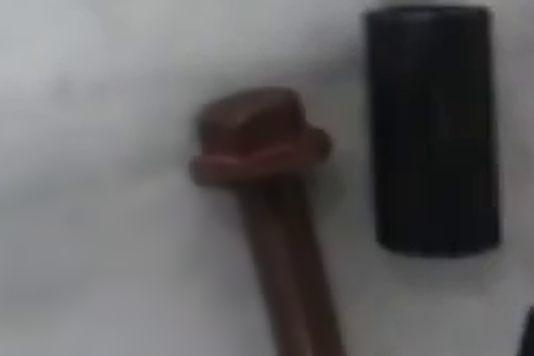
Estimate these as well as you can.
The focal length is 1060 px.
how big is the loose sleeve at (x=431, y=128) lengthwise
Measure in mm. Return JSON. {"result_mm": 35}
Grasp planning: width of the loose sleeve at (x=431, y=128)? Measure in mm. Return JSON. {"result_mm": 17}
